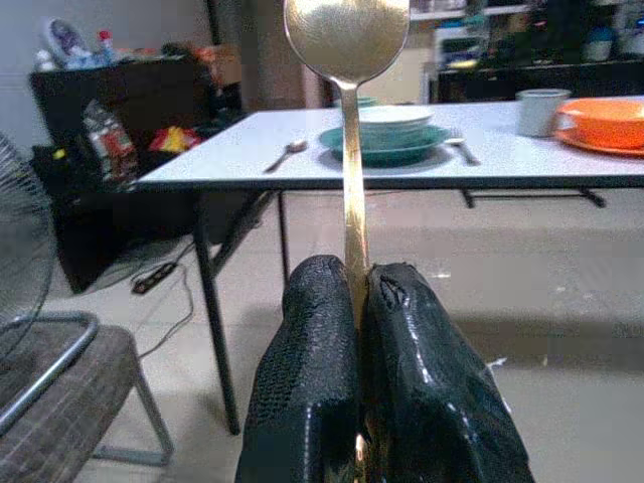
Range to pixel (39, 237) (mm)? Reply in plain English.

From where the picture was taken, pixel (39, 237) is about 649 mm away.

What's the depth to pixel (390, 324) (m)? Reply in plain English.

The depth of pixel (390, 324) is 0.072 m.

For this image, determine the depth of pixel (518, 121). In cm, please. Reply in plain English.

The depth of pixel (518, 121) is 75.6 cm.

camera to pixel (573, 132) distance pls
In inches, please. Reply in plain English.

The camera is separated from pixel (573, 132) by 26.9 in.

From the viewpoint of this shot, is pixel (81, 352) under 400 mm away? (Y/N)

N

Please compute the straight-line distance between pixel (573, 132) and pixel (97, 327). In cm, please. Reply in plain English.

The distance from pixel (573, 132) to pixel (97, 327) is 89.1 cm.

